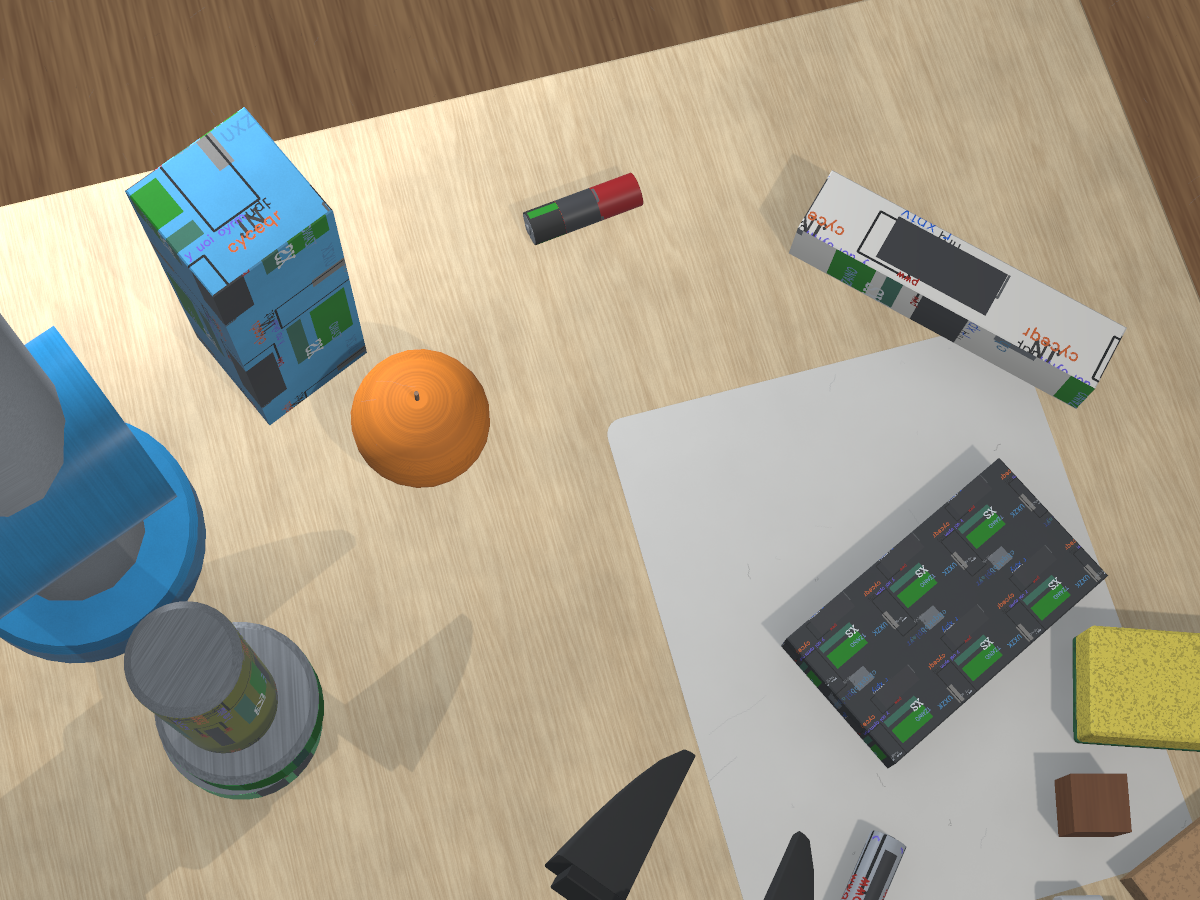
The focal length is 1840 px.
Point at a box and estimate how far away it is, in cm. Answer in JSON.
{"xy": [943, 612], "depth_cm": 102.7}
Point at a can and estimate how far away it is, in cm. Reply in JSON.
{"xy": [200, 677], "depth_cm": 82.1}
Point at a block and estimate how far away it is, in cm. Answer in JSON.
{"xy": [1092, 805], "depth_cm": 99.3}
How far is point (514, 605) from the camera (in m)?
1.044
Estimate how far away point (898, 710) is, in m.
1.010
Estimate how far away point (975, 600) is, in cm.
102.9
